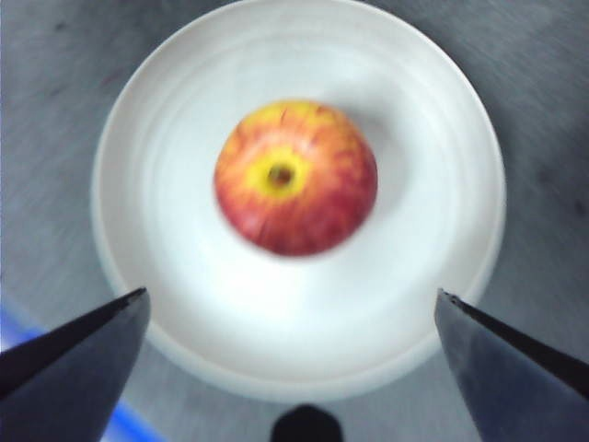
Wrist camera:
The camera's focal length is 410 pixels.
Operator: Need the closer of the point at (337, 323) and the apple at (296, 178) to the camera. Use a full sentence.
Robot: Weighing the point at (337, 323) against the apple at (296, 178) for camera distance, the nearer is the apple at (296, 178).
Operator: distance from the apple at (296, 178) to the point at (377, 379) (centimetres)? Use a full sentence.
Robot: The straight-line distance between the apple at (296, 178) and the point at (377, 379) is 13.0 centimeters.
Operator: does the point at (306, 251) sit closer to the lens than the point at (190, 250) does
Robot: yes
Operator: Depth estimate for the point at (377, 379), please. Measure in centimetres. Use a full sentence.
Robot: The range from the camera to the point at (377, 379) is 22.8 centimeters.
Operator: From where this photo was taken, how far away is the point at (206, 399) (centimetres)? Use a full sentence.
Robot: The z-distance from the camera to the point at (206, 399) is 23.9 centimeters.
